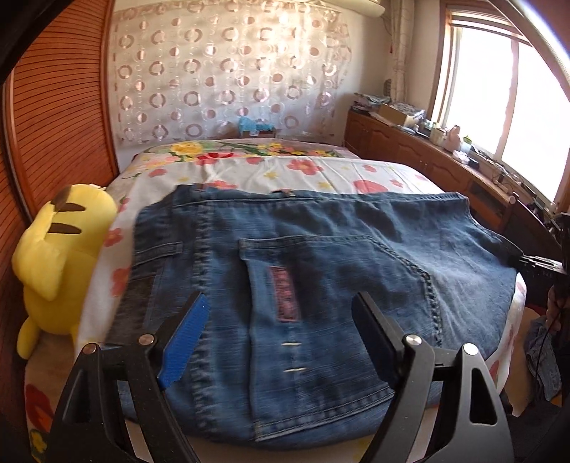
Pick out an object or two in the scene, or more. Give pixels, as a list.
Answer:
- wooden wardrobe (53, 124)
- yellow plush toy (60, 263)

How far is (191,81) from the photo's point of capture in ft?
4.533

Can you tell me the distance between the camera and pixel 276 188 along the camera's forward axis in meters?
0.307

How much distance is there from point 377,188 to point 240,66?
5.901ft

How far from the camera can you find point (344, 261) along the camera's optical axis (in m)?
0.177

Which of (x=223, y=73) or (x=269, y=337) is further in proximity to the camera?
(x=223, y=73)

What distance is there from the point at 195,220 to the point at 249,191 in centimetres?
12.2

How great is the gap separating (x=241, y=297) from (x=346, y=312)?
0.246ft

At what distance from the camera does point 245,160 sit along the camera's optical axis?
0.370 meters

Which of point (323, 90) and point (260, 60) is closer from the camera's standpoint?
point (260, 60)

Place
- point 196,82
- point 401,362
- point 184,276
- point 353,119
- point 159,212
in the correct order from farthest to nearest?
point 353,119 > point 196,82 > point 159,212 > point 184,276 > point 401,362

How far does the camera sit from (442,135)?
1.224 metres

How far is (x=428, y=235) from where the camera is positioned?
0.251 m

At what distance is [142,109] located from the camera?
1.392 meters

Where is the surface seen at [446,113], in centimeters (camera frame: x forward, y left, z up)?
(127.9, -146.9, 110.6)

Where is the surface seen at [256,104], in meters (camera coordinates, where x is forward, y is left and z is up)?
(1.695, 0.204, 1.196)

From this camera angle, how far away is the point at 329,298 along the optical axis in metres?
0.154

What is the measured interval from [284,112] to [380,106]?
34.88 inches
